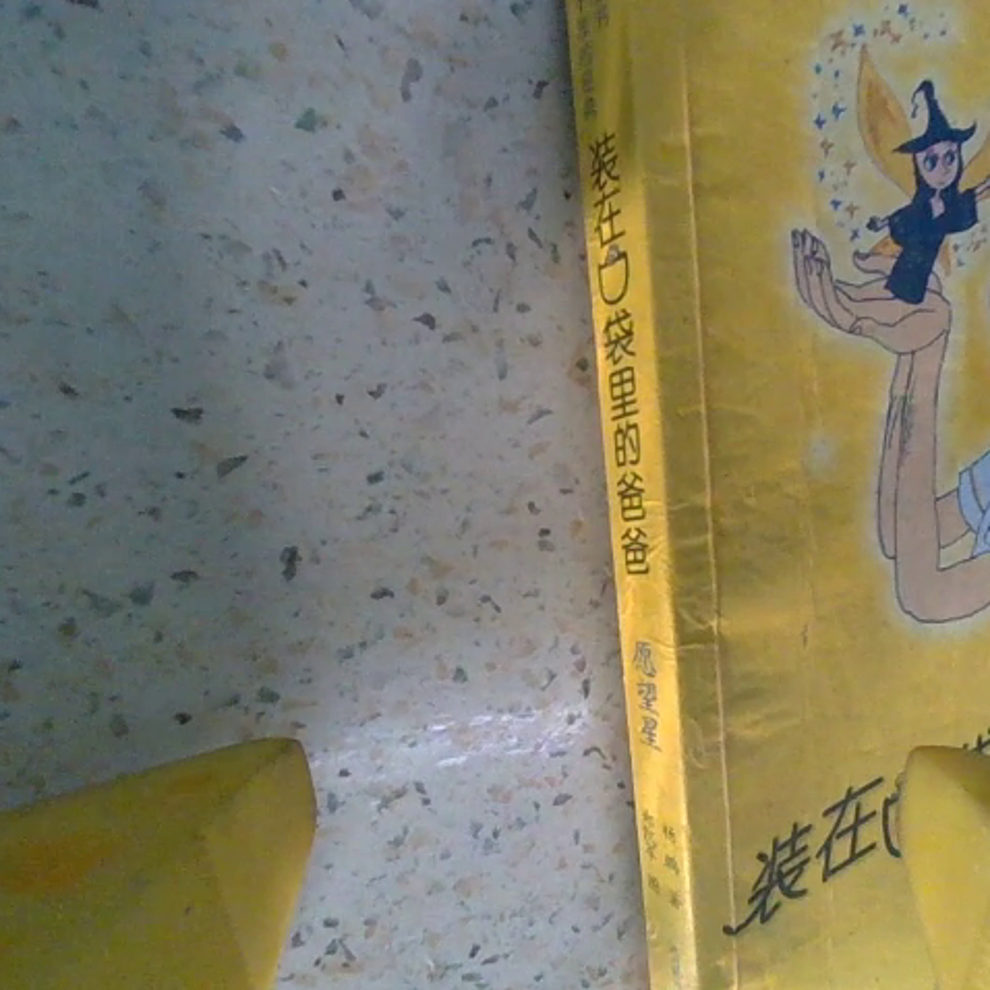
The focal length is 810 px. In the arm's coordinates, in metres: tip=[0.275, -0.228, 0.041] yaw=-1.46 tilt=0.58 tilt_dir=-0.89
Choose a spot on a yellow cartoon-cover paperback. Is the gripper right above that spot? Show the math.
Yellow cartoon-cover paperback: at (920, 249)
Going straight down, the gripper lands at: (509, 695)
Error right in the picture ~ 0.061 m
Error up in the picture ~ 0.065 m
Picture right, in the arm's axes = (cos(yaw), sin(yaw)) = (cos(-1.46), sin(-1.46)) = (0.111, -0.994)
Picture up, in the arm's axes = (-sin(yaw), cos(yaw)) = (0.994, 0.111)
Move = error right * picture right + error up * picture up = 0.061 * (0.111, -0.994) + 0.065 * (0.994, 0.111) = (0.071, -0.053) m
New position = tip + move = (0.275, -0.228) + (0.071, -0.053) = (0.346, -0.281) m
Distance to move = sqrt(0.071**2 + (-0.053)**2) = 0.089 m
Lined up (within 0.02 m)? 0.089 >= 0.02, so no
